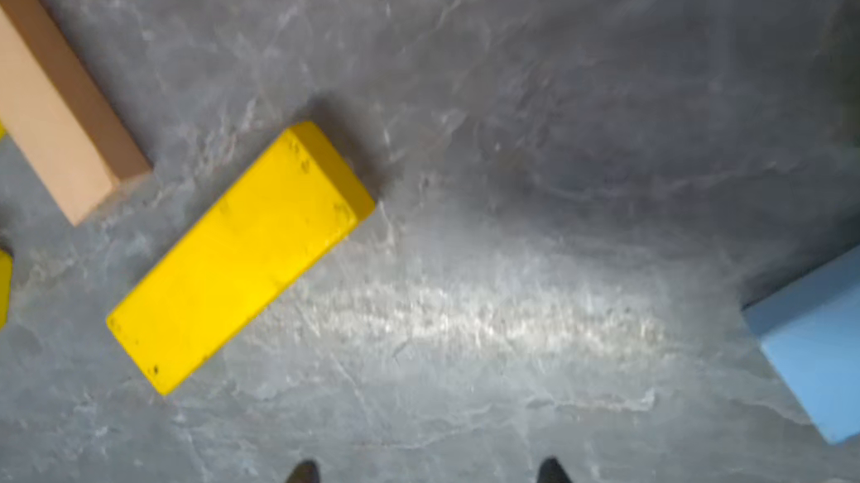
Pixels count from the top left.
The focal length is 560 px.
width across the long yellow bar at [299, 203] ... 29 millimetres
